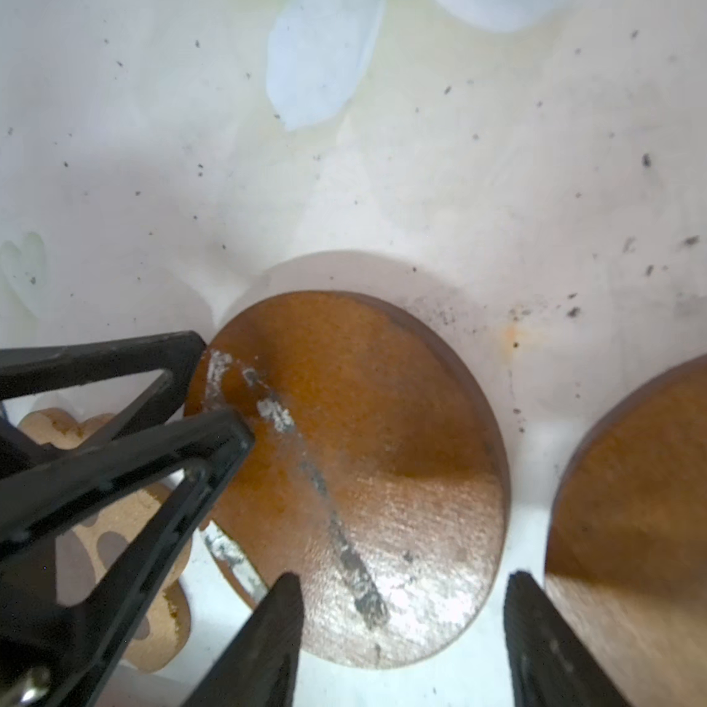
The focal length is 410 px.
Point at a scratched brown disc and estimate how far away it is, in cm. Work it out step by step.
Pixel: (363, 500)
Edge pixels: (244, 312), (468, 623)
Span in pixels = √((468 − 244)² + (623 − 312)²) = 383 px
Physical span ≈ 10.3 cm
Distance = focal length × physical span / span in pixels = 410 × 10.3 / 383 = 11.0 cm
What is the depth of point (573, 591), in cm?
9.9
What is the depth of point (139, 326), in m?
0.157
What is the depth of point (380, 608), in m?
0.121
